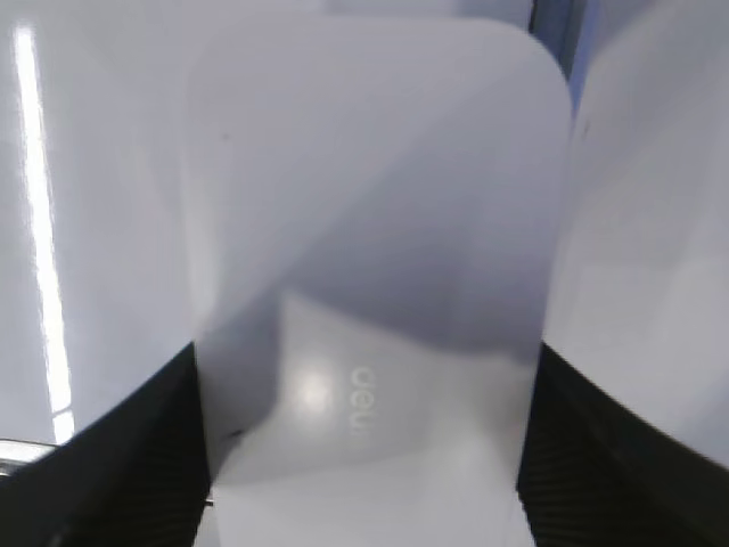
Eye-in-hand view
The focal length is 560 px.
In the actual world, the point at (400, 340) is how far from the point at (615, 37)? Tell me briefly.
=> They're about 5.3 inches apart.
Could you check which is nearer to the camera, the point at (615, 37) or the point at (550, 410)? Tell me briefly.
=> The point at (550, 410).
Depth-wise, how much farther is the point at (107, 165) than the point at (139, 410)? Tell me briefly.
=> The point at (107, 165) is 4.3 inches farther back.
Can you tell if the point at (613, 63) is closer to the camera than the point at (400, 340)? Write 1 for yes and 0 for no.
=> 0
What is the distance between the camera and the point at (216, 401)? Tell me briefly.
=> Roughly 4.0 inches.
How far would I have to move to get from the point at (550, 410) to the point at (216, 401) in a straight line? Tell me briefly.
=> 2.3 inches or so.
Taking depth into account, what's the distance between the point at (107, 165) and the point at (139, 410)? Tell me briefly.
=> Around 5.3 inches.
